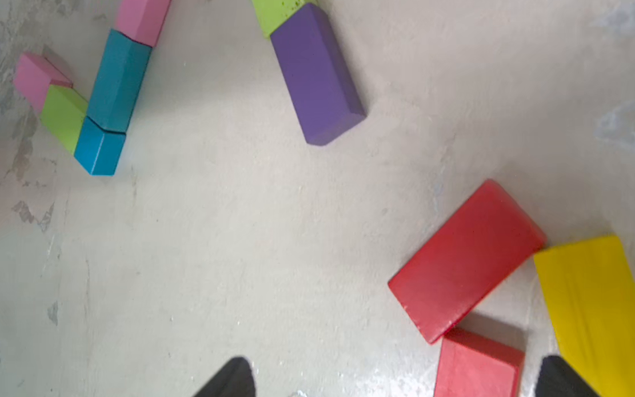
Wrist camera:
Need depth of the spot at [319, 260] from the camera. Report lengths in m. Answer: 0.207m
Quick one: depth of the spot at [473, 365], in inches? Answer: 5.7in
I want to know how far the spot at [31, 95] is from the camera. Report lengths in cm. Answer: 36.4cm
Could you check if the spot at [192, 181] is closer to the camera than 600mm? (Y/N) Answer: Y
